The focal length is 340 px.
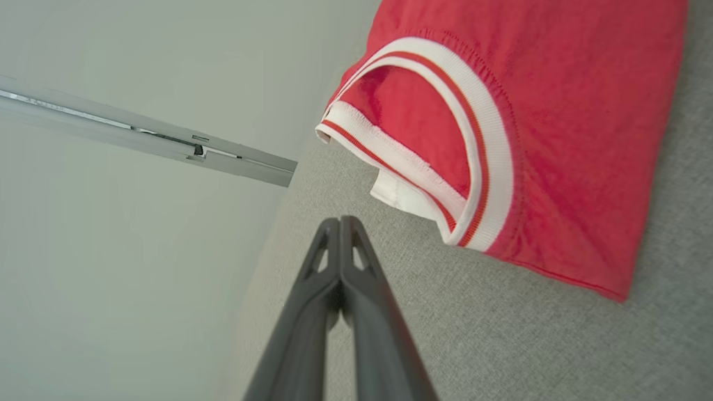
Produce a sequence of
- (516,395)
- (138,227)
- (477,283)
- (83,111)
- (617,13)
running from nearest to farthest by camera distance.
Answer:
(617,13) < (516,395) < (477,283) < (83,111) < (138,227)

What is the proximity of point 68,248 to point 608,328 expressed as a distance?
981mm

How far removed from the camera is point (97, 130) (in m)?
0.643

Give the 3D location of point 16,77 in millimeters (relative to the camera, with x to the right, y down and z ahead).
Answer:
(-622, -226, 555)

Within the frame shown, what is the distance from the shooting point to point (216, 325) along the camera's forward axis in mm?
1001

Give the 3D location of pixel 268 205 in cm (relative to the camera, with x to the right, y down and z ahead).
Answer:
(-22.4, 1.3, 85.6)

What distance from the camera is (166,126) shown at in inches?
27.13

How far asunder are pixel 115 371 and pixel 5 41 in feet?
3.031

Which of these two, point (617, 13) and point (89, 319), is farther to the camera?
point (89, 319)

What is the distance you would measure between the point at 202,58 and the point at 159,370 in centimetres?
95.6

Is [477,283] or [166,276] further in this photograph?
[166,276]

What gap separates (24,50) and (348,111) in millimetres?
708

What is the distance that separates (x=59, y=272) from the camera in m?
0.761

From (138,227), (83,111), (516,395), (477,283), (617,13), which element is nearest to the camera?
(617,13)

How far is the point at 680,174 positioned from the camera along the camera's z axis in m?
0.133

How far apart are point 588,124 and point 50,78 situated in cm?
81.4

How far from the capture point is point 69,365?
0.904m

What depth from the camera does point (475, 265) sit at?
19.7 cm

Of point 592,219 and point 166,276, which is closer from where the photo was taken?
point 592,219

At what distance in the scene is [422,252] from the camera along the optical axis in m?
0.228

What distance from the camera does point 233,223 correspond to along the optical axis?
0.849 meters

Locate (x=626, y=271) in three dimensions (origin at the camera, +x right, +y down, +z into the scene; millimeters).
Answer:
(98, 26, 130)

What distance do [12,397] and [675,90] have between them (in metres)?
1.512
